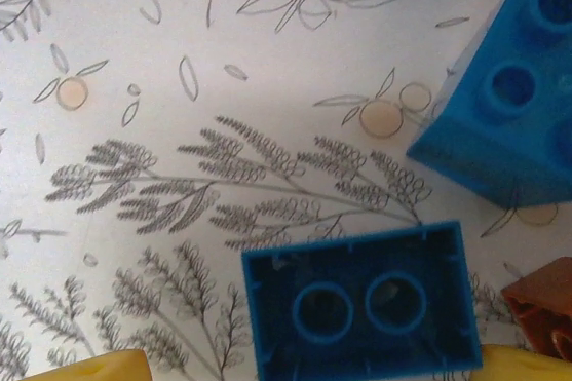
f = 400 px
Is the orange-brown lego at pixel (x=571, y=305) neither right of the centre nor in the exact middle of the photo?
no
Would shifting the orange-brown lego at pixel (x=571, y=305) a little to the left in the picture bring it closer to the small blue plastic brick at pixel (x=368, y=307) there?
yes
